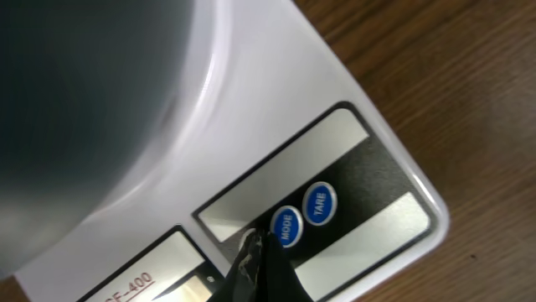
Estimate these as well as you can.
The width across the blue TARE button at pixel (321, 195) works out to 11 millimetres.
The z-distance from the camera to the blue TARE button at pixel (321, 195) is 94 millimetres.
